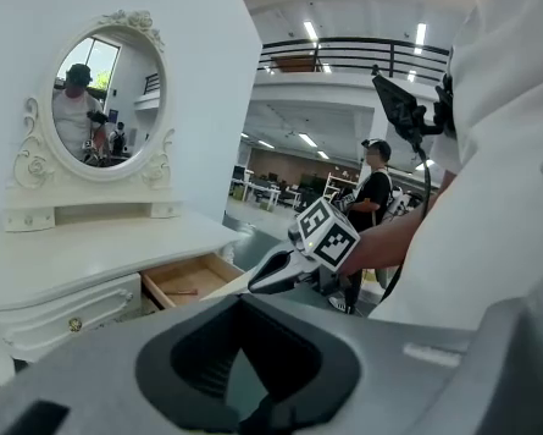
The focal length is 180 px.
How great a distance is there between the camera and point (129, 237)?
521mm

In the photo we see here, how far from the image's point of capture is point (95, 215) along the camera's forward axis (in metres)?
0.541

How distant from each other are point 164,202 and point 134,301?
477mm

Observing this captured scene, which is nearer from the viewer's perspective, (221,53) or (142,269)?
(142,269)

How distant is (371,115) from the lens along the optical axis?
299.4cm

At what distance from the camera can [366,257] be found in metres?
0.297

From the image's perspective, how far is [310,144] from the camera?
537.9 centimetres

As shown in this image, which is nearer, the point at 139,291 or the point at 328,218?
the point at 328,218

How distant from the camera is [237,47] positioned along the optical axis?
3.282 ft

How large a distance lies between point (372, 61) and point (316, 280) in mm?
4202

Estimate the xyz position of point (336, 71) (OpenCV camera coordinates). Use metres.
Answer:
(1.403, -2.827, 3.036)

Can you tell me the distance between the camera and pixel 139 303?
17.77 inches

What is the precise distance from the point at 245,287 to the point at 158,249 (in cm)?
32.1

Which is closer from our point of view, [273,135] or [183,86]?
[183,86]

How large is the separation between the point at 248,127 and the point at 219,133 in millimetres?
4304

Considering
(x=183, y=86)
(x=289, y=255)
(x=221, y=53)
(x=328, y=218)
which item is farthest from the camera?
(x=221, y=53)

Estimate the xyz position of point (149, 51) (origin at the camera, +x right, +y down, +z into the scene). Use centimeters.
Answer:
(-51.7, -76.6, 53.0)

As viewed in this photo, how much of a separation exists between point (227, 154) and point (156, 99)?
2.240 feet

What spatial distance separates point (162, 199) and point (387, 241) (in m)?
0.842

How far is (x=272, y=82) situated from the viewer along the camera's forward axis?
124.21 inches

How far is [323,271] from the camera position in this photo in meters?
0.277

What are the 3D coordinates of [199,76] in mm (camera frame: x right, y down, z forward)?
(-376, -807, 820)

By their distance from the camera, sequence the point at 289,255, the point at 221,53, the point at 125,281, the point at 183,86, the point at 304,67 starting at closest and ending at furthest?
the point at 289,255 < the point at 125,281 < the point at 183,86 < the point at 221,53 < the point at 304,67
